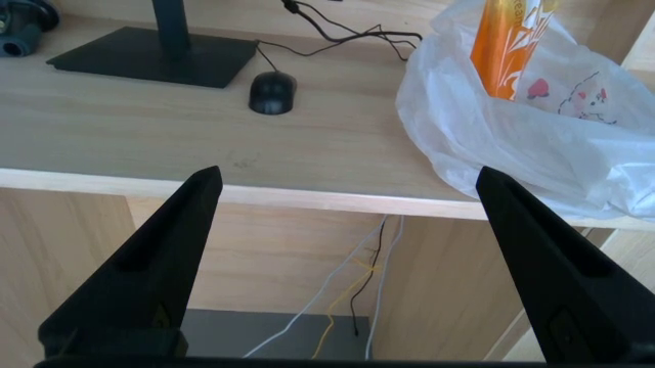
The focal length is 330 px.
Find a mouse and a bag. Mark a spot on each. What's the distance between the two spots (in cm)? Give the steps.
Mouse: at (273, 92), depth ≈ 37.0 cm
Bag: at (542, 133), depth ≈ 21.3 cm
Difference across the image ≈ 21.1 cm
Depth difference = 37.0 - 21.3 = 15.7 cm
Distance = sqrt(difference across the image^2 + depth difference^2) = sqrt(21.1^2 + 15.7^2) = 26.3 cm
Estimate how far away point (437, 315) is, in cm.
62.4
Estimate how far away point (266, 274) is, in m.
1.016
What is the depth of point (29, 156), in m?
0.279
